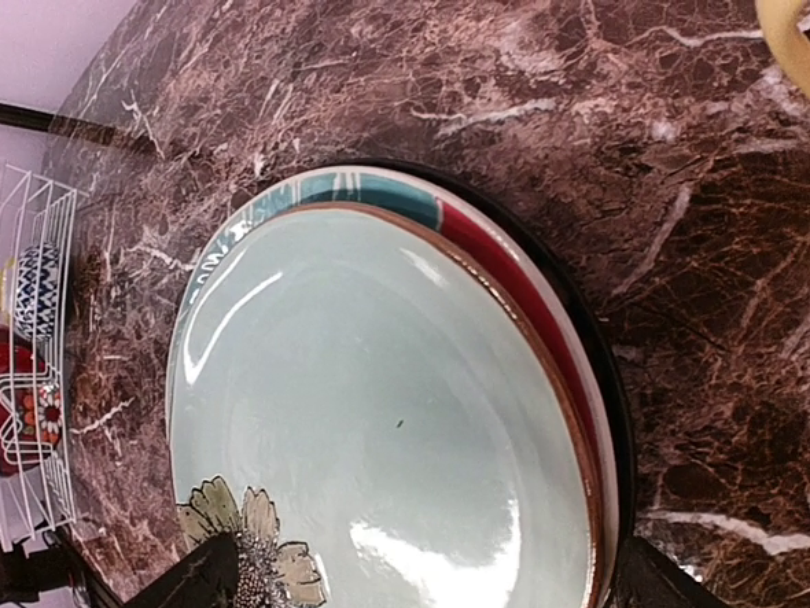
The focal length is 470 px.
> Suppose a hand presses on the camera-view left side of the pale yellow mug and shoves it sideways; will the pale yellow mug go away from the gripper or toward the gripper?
away from the gripper
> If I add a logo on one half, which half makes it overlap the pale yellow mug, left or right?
right
